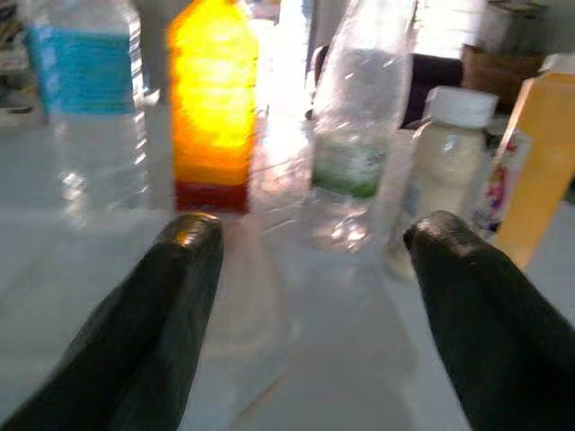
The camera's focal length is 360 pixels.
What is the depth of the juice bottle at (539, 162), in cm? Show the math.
True size ≈ 15.0 cm
Edges: (530, 257), (549, 58)
Apparent size = √((549 − 530)² + (257 − 58)²) = 200 px
Distance = focal length × true size ÷ apparent size = 360 × 15.0 ÷ 200 = 27.0 cm
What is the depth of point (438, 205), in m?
0.247
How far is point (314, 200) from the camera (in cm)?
30.4
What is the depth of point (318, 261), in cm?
27.2
